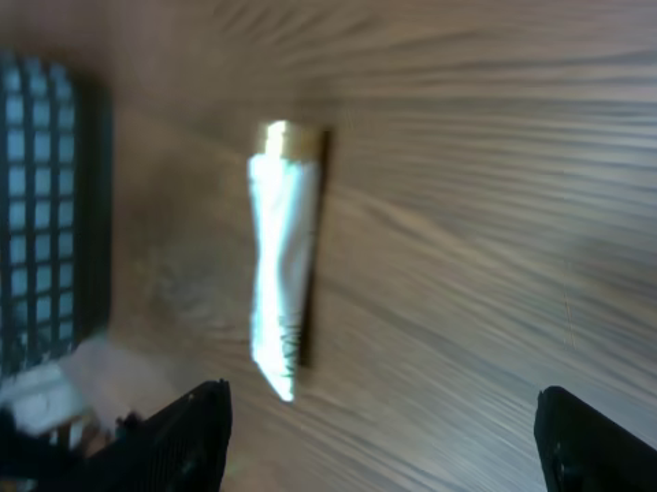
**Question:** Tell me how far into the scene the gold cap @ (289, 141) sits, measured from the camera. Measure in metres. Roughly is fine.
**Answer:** 0.31

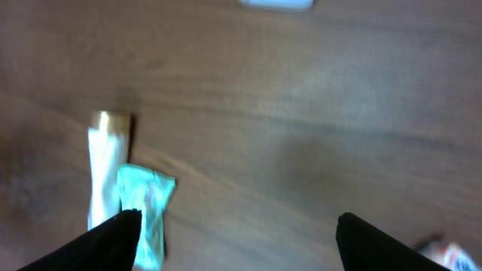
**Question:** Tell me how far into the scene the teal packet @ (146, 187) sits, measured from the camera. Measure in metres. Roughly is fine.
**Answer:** 0.31

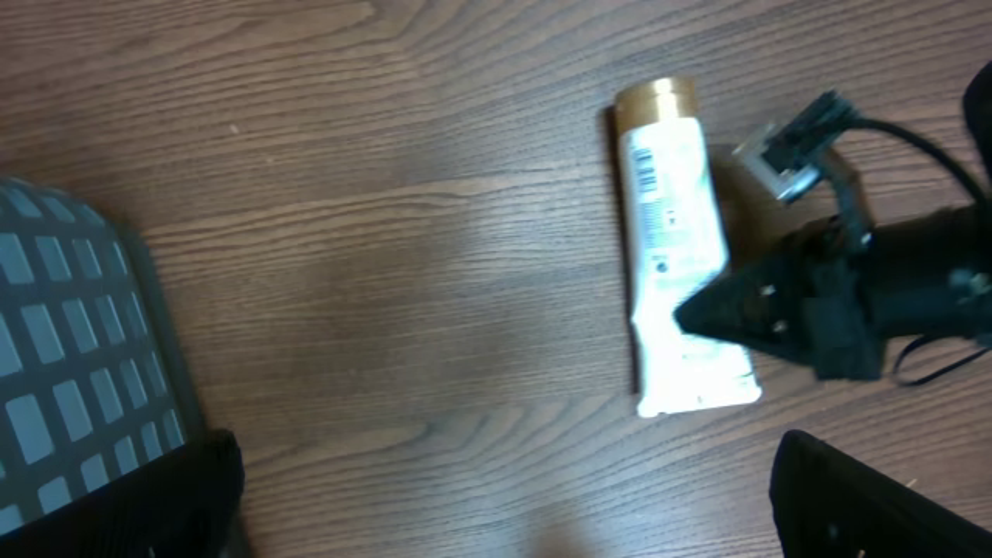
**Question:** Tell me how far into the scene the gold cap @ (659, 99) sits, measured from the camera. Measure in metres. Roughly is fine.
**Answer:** 0.30

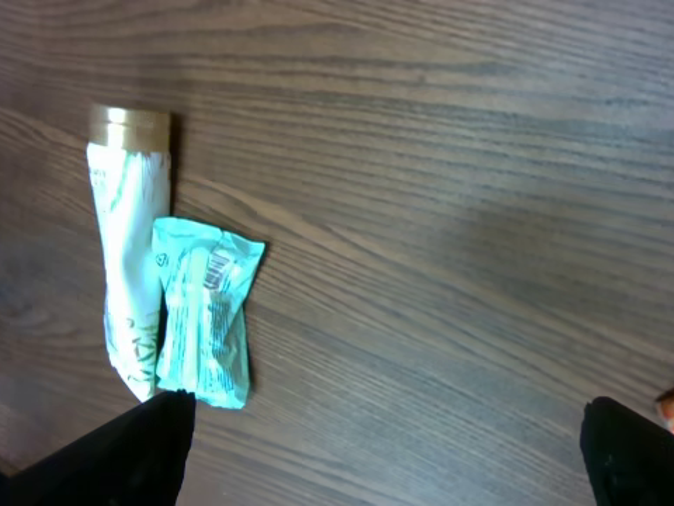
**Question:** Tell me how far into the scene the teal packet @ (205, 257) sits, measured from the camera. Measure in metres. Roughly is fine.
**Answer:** 0.30

